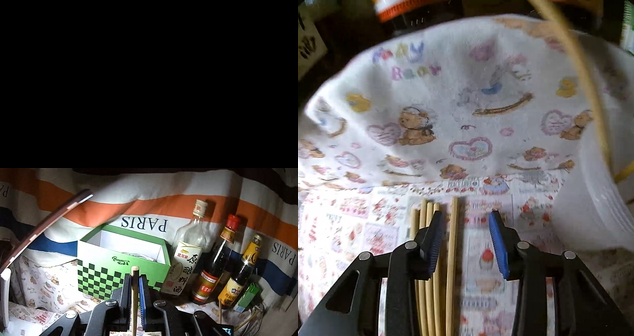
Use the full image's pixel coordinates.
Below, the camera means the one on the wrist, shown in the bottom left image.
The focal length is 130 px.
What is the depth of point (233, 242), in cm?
24.8
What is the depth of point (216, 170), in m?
0.224
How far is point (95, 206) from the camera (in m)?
0.272
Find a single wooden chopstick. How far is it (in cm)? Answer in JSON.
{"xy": [134, 306], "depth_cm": 12.3}
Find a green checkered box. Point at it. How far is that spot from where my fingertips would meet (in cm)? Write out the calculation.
Where the fingertips would meet: pixel (133, 277), depth: about 13.1 cm
Green checkered box: pixel (121, 270), depth: about 23.6 cm
Forward = object depth - fingertip depth = 23.6 - 13.1 = 10.5 cm
Right of the fingertips: about -2.1 cm
Down from the fingertips: about 1.4 cm
Straight-line distance = sqrt(forward^2 + right^2 + down^2) = sqrt(10.5^2 + (-2.1)^2 + 1.4^2) = 10.8 cm
